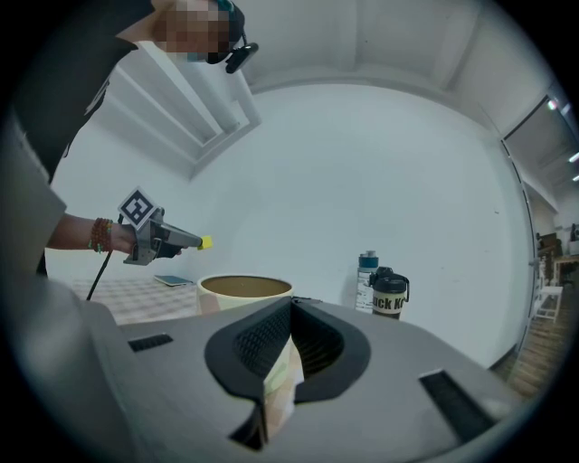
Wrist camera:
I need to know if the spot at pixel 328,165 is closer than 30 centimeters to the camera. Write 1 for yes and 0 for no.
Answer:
0
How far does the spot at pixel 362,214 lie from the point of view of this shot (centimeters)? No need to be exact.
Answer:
58 centimeters
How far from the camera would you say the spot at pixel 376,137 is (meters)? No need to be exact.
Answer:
0.64 meters
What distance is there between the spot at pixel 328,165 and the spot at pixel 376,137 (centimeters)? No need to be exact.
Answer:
38 centimeters
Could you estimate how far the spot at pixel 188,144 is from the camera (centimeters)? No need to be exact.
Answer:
83 centimeters
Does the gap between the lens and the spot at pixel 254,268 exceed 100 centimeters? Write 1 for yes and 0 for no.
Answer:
0
